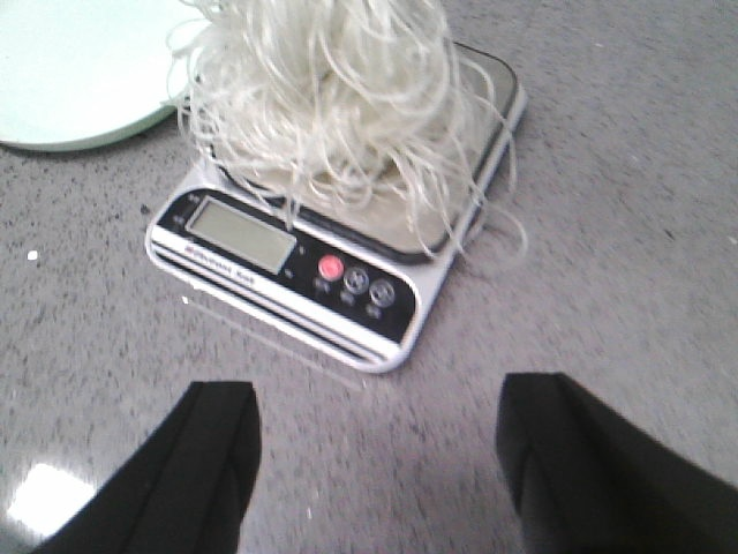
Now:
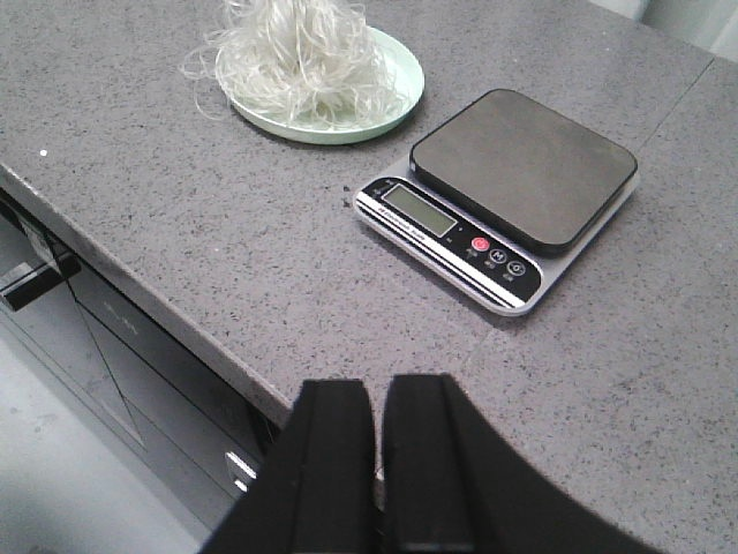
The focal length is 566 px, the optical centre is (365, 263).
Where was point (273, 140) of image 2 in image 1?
[29, 157]
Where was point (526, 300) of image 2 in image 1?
[401, 342]
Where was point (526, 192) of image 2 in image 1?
[378, 173]
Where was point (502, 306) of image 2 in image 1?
[372, 362]
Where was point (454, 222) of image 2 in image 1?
[292, 240]
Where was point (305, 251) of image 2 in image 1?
[101, 333]
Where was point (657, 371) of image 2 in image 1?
[576, 375]
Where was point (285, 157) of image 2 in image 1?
[50, 181]
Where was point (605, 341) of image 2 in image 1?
[510, 350]
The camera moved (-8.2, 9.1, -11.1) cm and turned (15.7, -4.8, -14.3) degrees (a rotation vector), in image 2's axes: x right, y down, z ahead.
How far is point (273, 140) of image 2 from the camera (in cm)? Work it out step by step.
Match in image 1: (29, 157)
Lens distortion: small
With the camera's turn undone = (29, 157) rotated by (-15.7, 4.8, 14.3) degrees = (114, 245)
Shift in x = 114 - 273 = -159 px
Pixels from centre = 114 - 365 = -251 px
Depth = (focal length * move right - pixels from centre * move ahead) / shift = (566 * (-8.2) - (-251) * (-11.1)) / (-159) = (-4641.2 - 2786.1) / (-159) = -7427.3 / (-159) = 46.7 cm
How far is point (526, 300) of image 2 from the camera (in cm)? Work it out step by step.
Match in image 1: (401, 342)
Lens distortion: small
With the camera's turn undone = (401, 342) rotated by (-15.7, 4.8, 14.3) degrees = (411, 524)
Shift in y = 524 - 300 = 224 px
Pixels from centre = 524 - 263 = 261 px
Depth = (focal length * move down - pixels from centre * move ahead) / shift = (566 * 9.1 - 261 * (-11.1)) / 224 = (5150.6 - (-2897.1)) / 224 = 8047.7 / 224 = 35.9 cm
